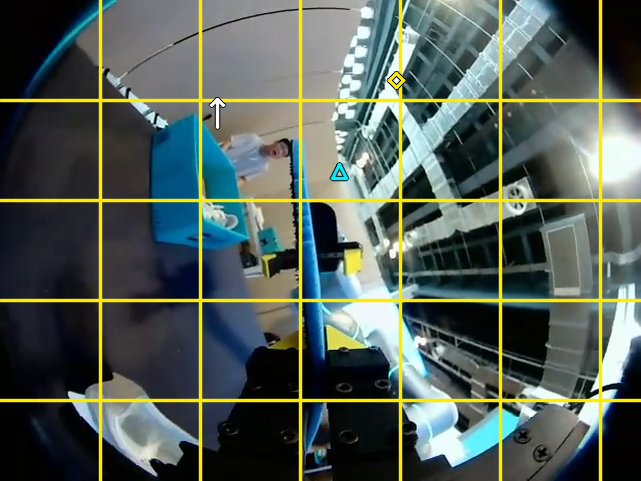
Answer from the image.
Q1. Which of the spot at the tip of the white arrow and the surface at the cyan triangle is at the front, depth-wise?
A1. spot at the tip of the white arrow

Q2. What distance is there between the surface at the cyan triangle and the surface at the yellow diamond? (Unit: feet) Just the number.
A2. 12.3

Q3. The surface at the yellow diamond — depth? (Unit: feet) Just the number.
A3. 12.8

